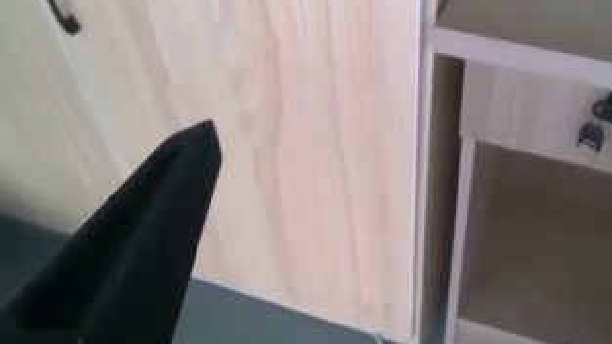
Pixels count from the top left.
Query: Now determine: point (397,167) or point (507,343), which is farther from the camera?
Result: Point (507,343).
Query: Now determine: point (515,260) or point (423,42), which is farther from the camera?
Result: Point (515,260).
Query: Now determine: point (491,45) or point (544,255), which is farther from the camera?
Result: Point (544,255).
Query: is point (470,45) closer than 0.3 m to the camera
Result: No.
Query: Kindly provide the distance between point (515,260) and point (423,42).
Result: 0.582 m.
